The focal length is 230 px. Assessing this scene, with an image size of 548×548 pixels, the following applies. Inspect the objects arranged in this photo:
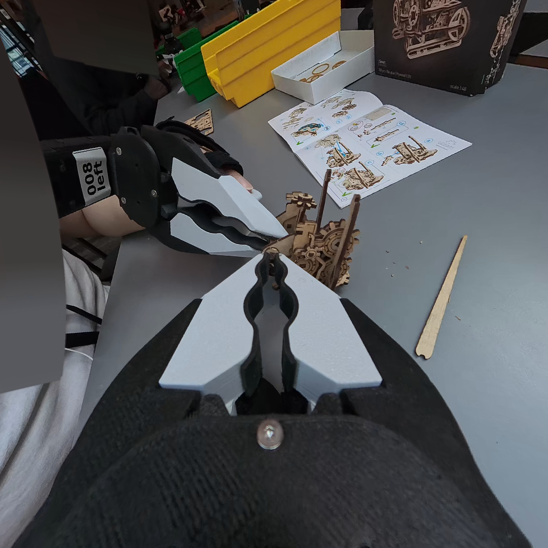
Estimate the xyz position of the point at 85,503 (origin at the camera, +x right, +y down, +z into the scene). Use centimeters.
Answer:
(-3.4, 4.1, 4.1)

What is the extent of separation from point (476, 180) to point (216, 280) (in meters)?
0.26

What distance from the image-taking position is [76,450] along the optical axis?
51 mm

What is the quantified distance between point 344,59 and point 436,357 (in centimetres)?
59.9

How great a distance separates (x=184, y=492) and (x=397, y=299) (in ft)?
0.56

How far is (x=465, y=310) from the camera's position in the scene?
0.15 meters

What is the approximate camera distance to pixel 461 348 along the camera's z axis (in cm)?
14.2

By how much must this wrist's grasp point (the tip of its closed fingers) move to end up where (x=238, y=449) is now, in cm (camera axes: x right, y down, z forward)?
(-0.6, 5.0, -10.5)

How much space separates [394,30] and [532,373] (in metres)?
0.43

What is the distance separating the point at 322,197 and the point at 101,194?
0.589 feet

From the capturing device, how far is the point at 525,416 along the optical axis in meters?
0.12

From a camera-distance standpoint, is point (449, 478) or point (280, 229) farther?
point (280, 229)

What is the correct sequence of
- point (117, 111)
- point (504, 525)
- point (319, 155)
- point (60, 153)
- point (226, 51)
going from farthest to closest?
point (117, 111) → point (226, 51) → point (319, 155) → point (60, 153) → point (504, 525)

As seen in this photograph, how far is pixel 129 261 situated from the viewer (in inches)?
12.94

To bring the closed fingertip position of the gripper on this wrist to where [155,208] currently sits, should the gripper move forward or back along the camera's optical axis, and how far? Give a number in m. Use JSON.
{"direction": "forward", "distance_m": 0.037}

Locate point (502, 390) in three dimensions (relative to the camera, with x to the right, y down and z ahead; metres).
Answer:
(0.125, 0.064, 0.126)

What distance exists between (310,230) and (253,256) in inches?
2.09

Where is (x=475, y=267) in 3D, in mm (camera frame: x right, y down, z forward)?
(145, -5, 166)

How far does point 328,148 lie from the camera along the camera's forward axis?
31.0cm

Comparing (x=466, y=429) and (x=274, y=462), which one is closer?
(x=274, y=462)

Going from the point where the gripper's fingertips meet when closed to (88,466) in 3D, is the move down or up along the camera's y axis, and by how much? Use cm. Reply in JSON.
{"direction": "down", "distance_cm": 5.4}

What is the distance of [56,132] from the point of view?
1.02 m

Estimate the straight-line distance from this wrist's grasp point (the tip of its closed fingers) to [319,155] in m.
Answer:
0.22

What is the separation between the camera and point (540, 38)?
288 millimetres

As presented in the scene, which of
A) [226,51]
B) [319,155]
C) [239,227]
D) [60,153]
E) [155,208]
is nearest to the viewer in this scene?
[60,153]

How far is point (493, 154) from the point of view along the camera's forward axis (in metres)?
0.21

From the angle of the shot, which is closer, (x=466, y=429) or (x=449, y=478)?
(x=449, y=478)
